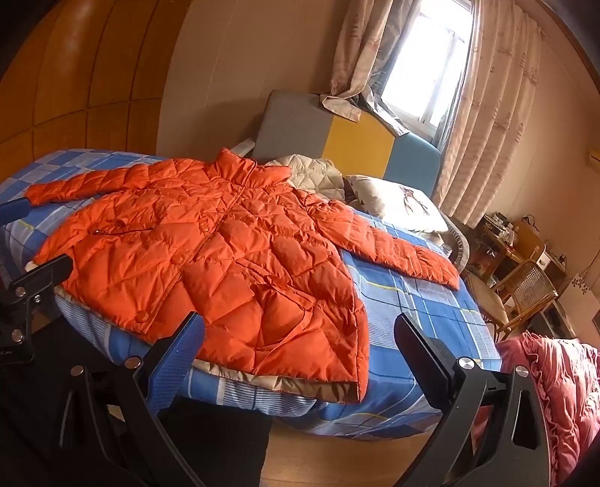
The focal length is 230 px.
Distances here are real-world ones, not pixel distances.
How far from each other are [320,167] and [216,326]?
1019 mm

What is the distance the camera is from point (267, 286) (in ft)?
0.853

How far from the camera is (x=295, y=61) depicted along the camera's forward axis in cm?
114.4

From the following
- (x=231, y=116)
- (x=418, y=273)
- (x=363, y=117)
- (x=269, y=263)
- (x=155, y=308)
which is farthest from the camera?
(x=231, y=116)

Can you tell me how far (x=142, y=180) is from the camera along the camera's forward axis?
0.423 metres

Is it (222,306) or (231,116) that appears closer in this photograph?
(222,306)

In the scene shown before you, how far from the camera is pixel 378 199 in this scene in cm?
93.3

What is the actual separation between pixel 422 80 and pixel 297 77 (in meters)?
0.891

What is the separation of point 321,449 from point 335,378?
0.483m

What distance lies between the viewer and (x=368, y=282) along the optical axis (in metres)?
0.443

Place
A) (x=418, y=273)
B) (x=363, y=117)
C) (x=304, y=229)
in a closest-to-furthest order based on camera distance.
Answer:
(x=304, y=229) → (x=418, y=273) → (x=363, y=117)

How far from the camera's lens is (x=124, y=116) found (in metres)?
1.003

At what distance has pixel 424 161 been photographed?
3.993 feet

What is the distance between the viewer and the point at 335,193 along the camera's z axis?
1.103m

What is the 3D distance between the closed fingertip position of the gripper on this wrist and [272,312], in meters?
0.110

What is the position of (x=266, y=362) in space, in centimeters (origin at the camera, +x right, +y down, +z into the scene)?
(-3.1, 9.7, 18.6)

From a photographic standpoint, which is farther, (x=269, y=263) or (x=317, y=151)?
(x=317, y=151)

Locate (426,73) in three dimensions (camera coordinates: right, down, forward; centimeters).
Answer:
(89.3, -127.2, 110.1)

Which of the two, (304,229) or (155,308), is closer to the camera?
(155,308)

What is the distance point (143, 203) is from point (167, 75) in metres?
1.715

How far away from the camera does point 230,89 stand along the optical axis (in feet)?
4.198

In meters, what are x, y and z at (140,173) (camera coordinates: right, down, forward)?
(-0.381, -0.185, 0.433)

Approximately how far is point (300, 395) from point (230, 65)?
1.806m

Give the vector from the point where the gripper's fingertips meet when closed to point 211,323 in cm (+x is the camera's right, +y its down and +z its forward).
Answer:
(-8.8, 3.4, 7.8)

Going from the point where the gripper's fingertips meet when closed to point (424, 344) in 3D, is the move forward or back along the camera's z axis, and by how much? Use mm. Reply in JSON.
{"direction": "back", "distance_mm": 46}

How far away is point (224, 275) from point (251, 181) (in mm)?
373

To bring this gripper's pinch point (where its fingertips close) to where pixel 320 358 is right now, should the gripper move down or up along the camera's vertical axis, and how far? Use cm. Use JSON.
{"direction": "down", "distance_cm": 6.4}
